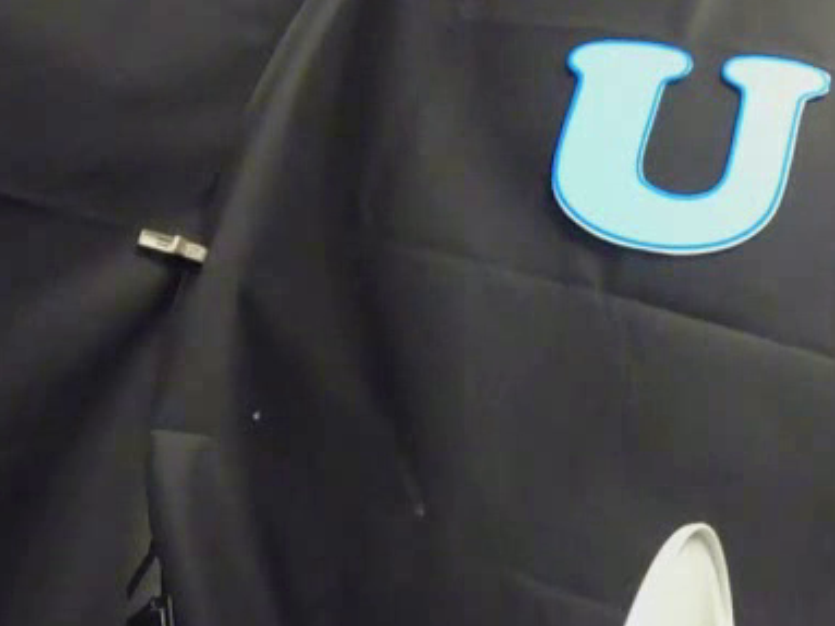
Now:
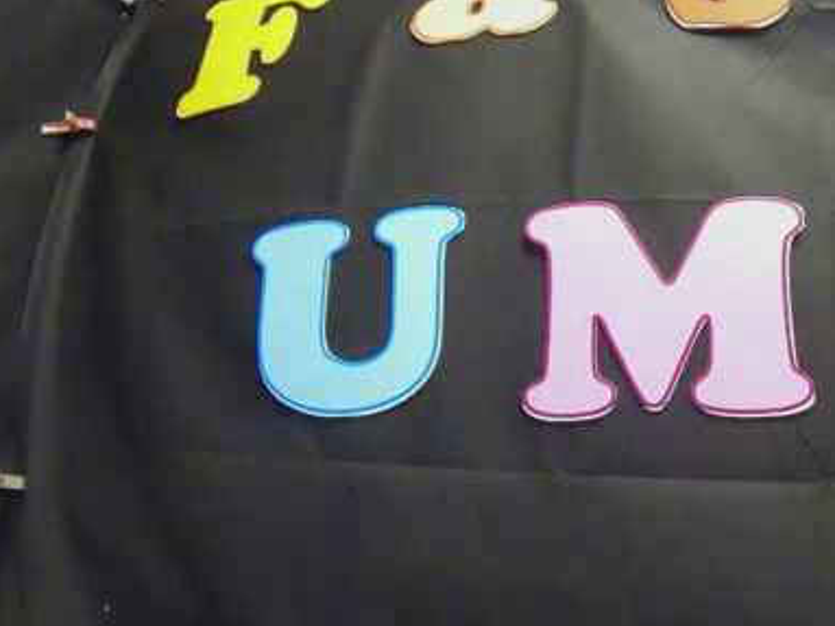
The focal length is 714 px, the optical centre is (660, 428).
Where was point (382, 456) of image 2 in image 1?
[678, 305]
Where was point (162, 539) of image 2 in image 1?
[362, 348]
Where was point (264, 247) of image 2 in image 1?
[586, 57]
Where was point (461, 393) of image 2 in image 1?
[788, 259]
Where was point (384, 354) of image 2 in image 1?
[712, 195]
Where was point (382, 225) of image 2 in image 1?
[734, 66]
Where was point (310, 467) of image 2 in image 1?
[586, 297]
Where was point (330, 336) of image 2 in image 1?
[649, 162]
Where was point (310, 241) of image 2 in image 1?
[644, 62]
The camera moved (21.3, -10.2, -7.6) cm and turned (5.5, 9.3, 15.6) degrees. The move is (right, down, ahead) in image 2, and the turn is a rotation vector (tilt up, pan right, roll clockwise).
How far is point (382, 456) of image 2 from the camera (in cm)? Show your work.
Match in image 1: (678, 305)
Lens distortion: too large to triangulate
Depth by eye ≈ 85.0 cm
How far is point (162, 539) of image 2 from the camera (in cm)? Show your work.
Match in image 1: (362, 348)
Lens distortion: too large to triangulate
Depth by eye ≈ 85.3 cm
